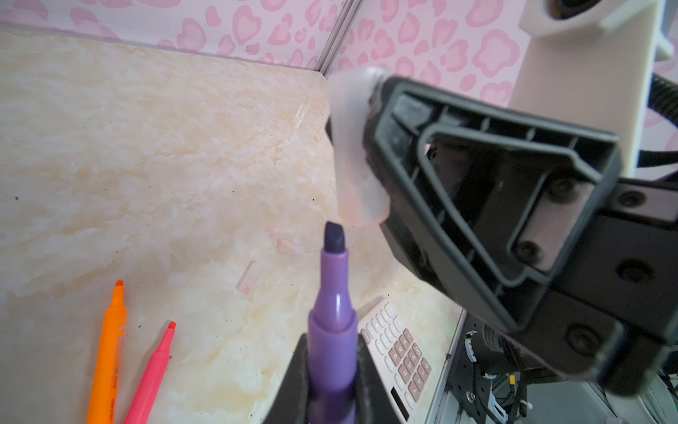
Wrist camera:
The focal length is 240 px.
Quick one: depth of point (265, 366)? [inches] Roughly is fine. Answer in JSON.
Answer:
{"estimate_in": 10}
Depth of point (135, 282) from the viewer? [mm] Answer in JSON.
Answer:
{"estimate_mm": 236}
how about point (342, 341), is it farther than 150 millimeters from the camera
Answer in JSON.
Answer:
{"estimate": false}
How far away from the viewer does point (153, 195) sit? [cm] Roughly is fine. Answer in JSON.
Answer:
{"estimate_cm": 29}
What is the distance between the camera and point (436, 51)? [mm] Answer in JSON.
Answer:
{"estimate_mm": 601}
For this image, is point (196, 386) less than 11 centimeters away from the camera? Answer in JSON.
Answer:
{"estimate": false}
